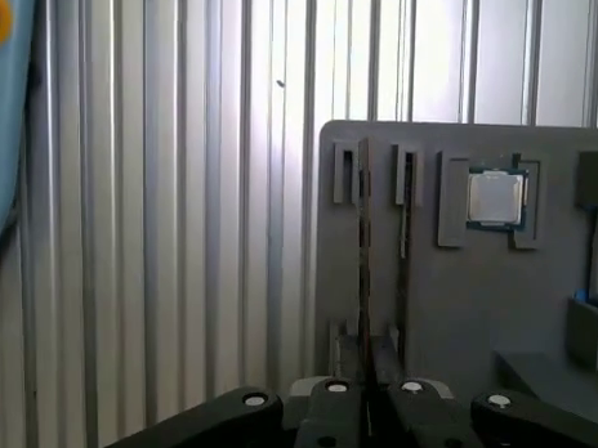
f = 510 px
Q: Tell me the distance between the camera and the point at (102, 125).
A: 323 mm.
Q: Estimate depth: the grey fixture at pixel (480, 309).
A: 318 mm.
Q: I'd like the distance from the camera to the point at (143, 417).
A: 342 mm.
Q: Give the 3D distance separating the point at (143, 417) and the grey fixture at pixel (480, 309).
A: 230 mm.
